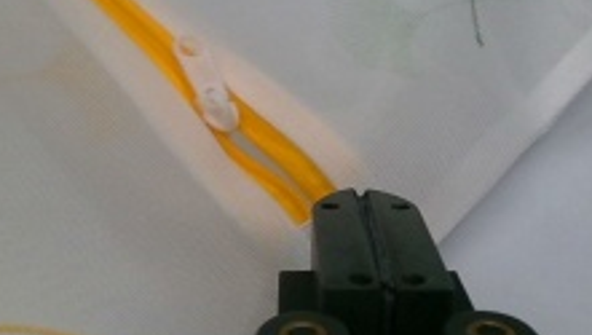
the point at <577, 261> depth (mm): 155
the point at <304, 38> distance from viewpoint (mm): 186
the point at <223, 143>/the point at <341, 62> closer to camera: point at <223, 143>
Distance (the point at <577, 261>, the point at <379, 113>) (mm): 69
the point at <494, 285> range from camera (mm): 150
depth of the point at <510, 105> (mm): 177
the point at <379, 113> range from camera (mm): 173
